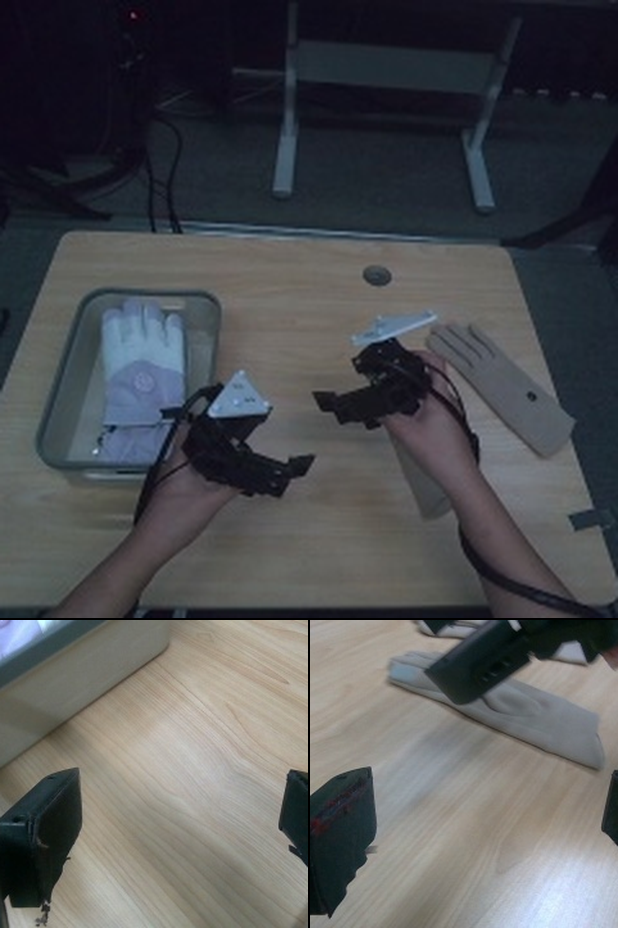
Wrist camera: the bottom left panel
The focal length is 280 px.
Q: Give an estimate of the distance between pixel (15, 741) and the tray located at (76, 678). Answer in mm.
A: about 74 millimetres
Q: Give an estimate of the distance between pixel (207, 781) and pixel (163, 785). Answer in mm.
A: about 35 millimetres
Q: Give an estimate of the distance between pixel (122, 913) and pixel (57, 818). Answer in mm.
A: about 138 millimetres
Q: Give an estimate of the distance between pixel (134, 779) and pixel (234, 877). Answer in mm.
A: about 105 millimetres
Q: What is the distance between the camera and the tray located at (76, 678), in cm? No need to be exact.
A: about 23 centimetres
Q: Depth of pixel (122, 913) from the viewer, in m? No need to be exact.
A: about 0.19 metres
